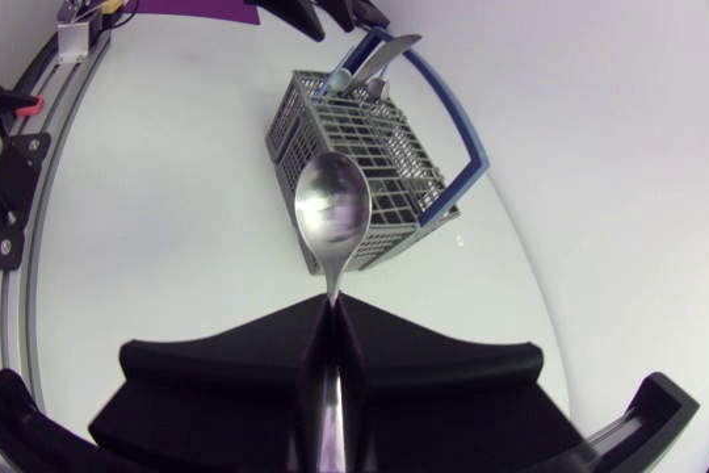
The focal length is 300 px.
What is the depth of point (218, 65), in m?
0.449
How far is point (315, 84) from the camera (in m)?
0.331
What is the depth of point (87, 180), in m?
0.252
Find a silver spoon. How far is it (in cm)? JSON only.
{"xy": [340, 238], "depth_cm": 10.6}
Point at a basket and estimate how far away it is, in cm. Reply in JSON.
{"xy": [352, 125], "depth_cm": 30.8}
